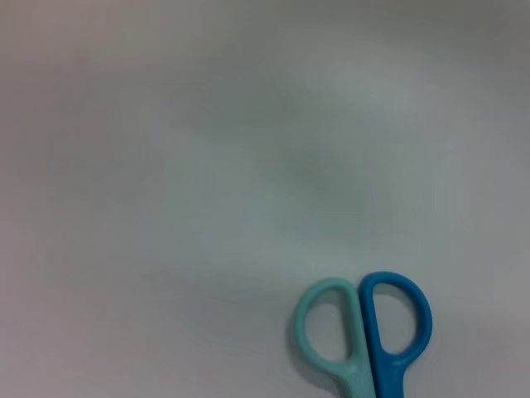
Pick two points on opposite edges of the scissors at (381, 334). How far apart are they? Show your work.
Real span ≈ 5.2 cm
Endpoints: (294, 334), (431, 334)
Apparent span = 431 - 294 = 137 px
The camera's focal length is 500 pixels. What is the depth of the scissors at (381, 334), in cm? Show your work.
Depth = focal length · real span / apparent span = 500 · 5.2 / 137 = 19.0 cm
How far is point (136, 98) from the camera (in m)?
0.209
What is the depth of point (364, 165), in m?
0.209
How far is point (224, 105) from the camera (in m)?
0.211
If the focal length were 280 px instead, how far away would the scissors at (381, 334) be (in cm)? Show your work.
Depth = focal length · real span / apparent span = 280 · 5.2 / 137 = 10.6 cm
